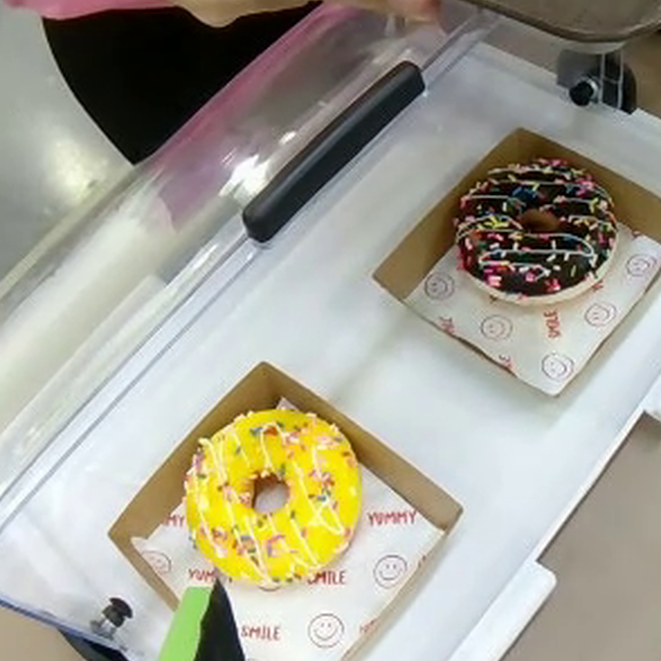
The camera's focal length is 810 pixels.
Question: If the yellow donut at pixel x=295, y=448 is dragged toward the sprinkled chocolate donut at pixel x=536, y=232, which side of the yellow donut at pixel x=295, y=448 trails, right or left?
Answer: left

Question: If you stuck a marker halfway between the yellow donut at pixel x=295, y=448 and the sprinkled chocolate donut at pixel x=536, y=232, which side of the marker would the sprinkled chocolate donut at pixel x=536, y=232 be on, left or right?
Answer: right

